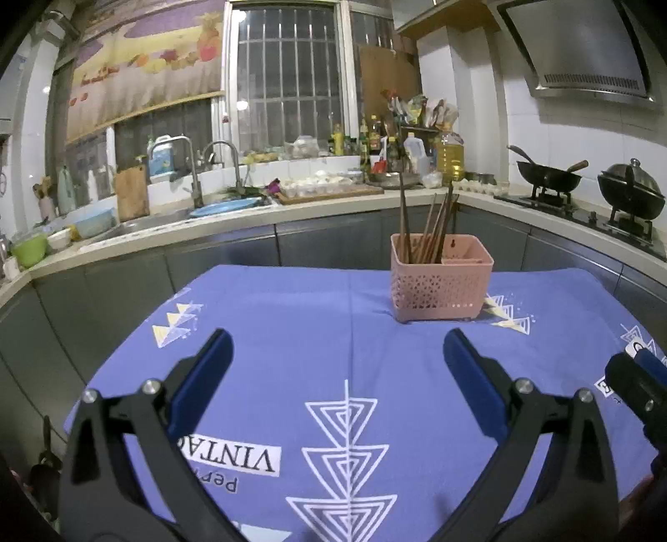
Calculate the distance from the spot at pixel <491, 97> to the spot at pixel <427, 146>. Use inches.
~20.2 inches
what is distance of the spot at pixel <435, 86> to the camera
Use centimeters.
~120.7 centimeters
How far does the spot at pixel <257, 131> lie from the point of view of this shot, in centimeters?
~127.8 centimeters
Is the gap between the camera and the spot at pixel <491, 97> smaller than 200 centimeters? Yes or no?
yes
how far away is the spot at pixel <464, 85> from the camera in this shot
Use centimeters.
~108.3 centimeters
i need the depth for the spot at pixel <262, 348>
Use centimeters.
~35.8 centimeters
